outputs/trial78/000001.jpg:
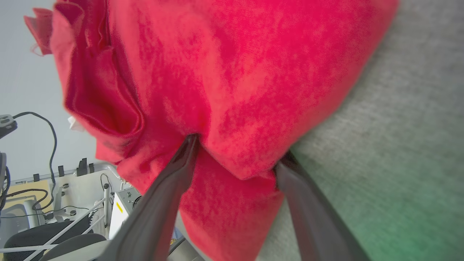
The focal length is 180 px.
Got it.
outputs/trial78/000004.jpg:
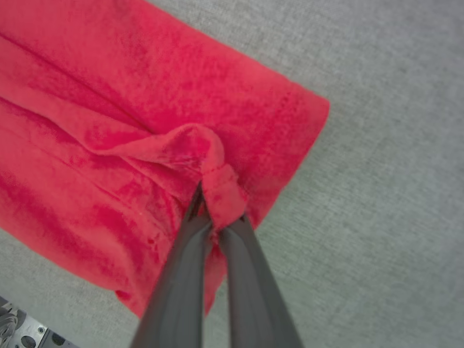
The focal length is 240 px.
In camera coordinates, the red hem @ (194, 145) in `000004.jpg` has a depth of 10.0 cm.
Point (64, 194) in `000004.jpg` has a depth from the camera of 11.2 cm.
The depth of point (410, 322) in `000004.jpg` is 12.0 cm.
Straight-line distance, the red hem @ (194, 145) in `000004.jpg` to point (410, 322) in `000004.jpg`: 13.7 cm.
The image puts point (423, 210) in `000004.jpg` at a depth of 11.2 cm.
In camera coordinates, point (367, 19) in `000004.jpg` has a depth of 10.2 cm.
